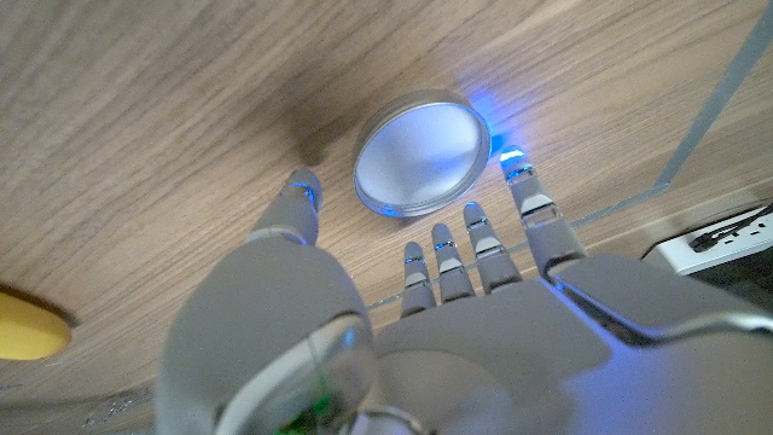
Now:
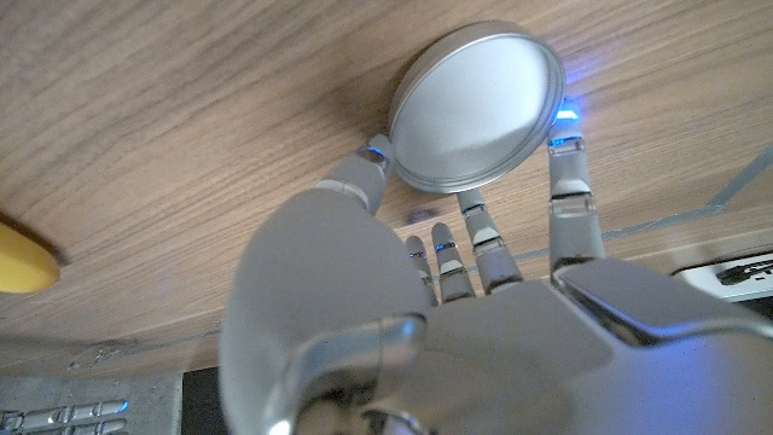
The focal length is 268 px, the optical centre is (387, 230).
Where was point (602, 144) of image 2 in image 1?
[539, 151]
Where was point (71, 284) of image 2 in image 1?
[82, 343]
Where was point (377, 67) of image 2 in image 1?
[325, 125]
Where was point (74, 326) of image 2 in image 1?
[87, 383]
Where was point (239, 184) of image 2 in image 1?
[225, 233]
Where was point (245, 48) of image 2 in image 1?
[213, 129]
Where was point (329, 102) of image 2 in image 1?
[291, 157]
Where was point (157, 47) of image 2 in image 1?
[141, 140]
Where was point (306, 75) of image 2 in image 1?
[267, 140]
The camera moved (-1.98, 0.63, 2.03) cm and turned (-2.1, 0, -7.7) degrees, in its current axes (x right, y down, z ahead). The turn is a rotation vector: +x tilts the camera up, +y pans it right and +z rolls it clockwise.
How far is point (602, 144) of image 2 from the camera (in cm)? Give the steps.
Same point in image 1: (539, 151)
Lens distortion: small
Corrected for the turn = (539, 151) rotated by (2.1, 0, 7.7) degrees = (551, 162)
Shift in x = 551 - 602 = -51 px
Pixels from centre = 551 - 387 = 164 px
Depth = (focal length × move right - pixels from centre × move ahead) / shift = (268 × (-1.98) - 164 × 2.03) / (-51) = (-530.64 - 332.92) / (-51) = -863.56 / (-51) = 16.9 cm
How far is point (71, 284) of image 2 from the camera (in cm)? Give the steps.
Same point in image 1: (82, 343)
Lens distortion: small, but non-square pixels can throw off triangulation
Depth by eye ≈ 26.0 cm
